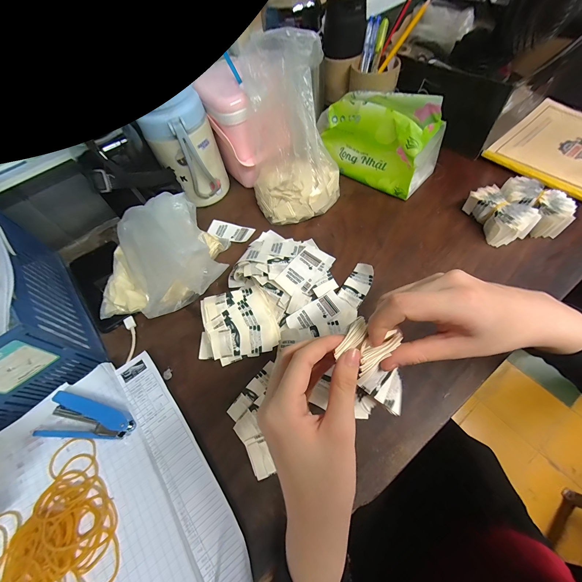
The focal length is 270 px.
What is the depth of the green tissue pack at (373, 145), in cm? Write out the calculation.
Endpoints: (316, 124), (446, 124)
Real span ≈ 21.8 cm
Span in pixels = 446 - 316 = 130 px
Depth = focal length · real span / span in pixels = 270 · 21.8 / 130 = 45.3 cm
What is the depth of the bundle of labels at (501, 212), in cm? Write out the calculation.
Endpoints: (466, 199), (527, 235)
Real span ≈ 10.5 cm
Span in pixels = √((527 - 466)² + (235 - 199)²) = 71 px
Depth = focal length · real span / span in pixels = 270 · 10.5 / 71 = 39.9 cm
